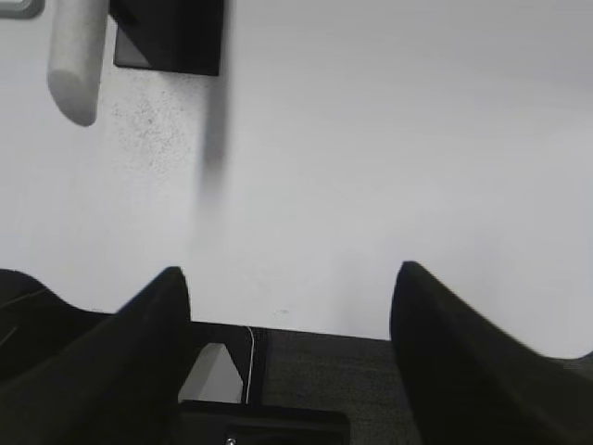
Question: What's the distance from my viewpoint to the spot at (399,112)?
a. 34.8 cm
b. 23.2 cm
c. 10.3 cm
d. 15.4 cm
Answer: a.

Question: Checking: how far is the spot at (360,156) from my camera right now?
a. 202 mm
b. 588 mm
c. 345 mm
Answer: c.

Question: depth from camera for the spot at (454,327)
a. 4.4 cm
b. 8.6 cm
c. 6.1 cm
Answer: b.

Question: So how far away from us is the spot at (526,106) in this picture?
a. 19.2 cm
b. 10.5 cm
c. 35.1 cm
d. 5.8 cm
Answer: c.

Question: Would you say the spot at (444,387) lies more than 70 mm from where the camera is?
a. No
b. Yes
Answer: b.

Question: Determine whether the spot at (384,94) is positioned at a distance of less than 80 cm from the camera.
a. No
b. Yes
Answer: b.

